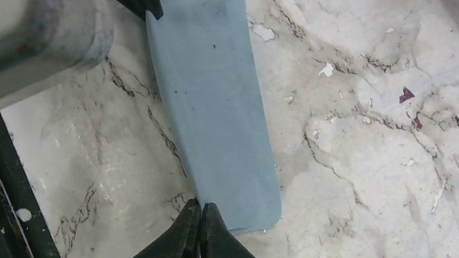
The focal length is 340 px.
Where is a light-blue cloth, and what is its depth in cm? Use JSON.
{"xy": [200, 46], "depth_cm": 18.5}
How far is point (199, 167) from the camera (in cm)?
17.6
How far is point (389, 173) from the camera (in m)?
0.185
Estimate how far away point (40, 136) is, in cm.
18.7
